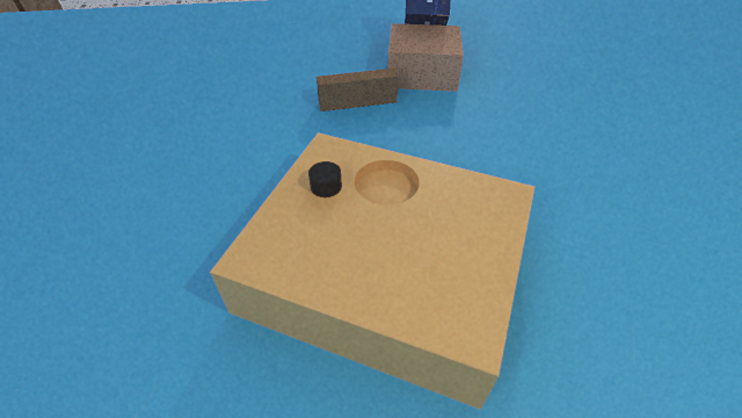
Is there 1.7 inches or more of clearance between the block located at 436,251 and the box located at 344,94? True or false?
True
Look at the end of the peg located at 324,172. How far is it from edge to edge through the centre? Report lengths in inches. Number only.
0.8
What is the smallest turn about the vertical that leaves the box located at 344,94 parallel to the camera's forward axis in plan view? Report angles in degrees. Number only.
78
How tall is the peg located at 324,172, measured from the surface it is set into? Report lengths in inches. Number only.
0.5
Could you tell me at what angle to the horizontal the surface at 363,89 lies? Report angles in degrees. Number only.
90
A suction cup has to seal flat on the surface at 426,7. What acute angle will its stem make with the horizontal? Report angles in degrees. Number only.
43
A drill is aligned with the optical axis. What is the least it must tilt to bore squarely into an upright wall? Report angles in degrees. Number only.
47
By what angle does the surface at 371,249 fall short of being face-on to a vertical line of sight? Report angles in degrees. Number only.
0
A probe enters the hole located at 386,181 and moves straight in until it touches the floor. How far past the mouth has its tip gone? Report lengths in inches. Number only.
0.4
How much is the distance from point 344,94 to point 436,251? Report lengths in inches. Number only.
8.8
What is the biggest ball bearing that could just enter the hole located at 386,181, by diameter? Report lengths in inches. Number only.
1.7
